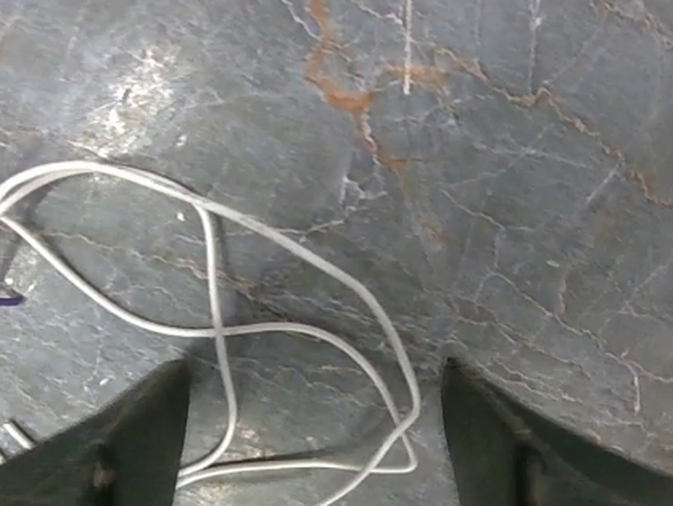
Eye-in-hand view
### what is distance of the surface at (216, 242) to the camera
No need to be exact.
approx. 6 in

### what is distance of the surface at (150, 305) to the camera
No need to be exact.
approx. 6 in

### I want to know how far the surface at (491, 170) is from the camera. No need to be exact.
approx. 6 in

### For this image, determine the depth of the surface at (509, 384). No need to be exact.
approx. 6 in

